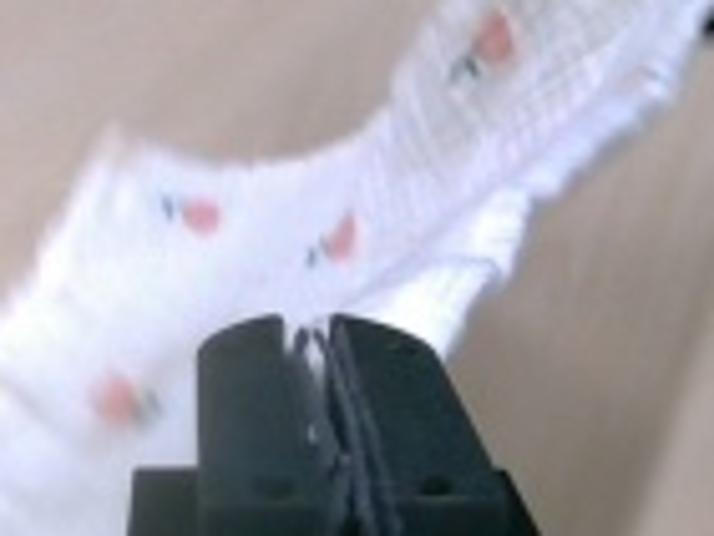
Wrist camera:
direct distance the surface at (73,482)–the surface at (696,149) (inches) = 12
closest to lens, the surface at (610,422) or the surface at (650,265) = surface at (610,422)
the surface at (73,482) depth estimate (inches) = 12
